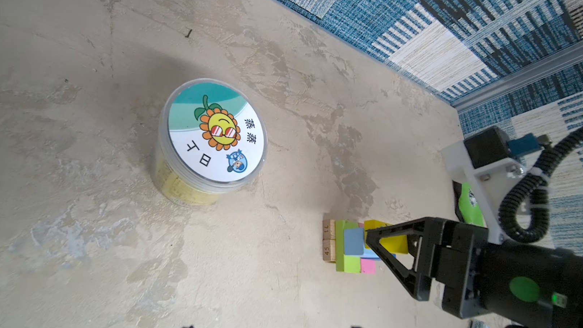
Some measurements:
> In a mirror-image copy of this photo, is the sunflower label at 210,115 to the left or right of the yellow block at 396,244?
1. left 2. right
2
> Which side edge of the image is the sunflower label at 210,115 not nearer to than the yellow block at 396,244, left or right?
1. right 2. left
1
